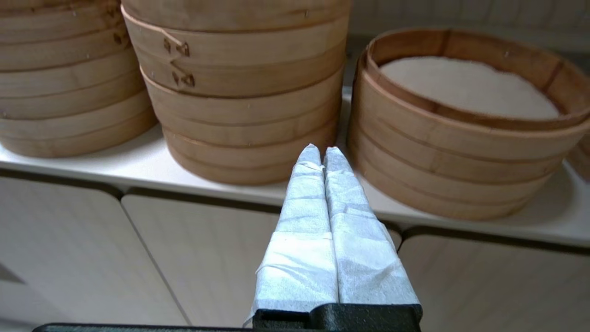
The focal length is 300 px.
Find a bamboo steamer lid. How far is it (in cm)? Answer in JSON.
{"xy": [197, 15], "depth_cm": 27.9}
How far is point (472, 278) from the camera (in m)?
0.440
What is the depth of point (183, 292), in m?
0.681
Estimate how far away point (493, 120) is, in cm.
28.4
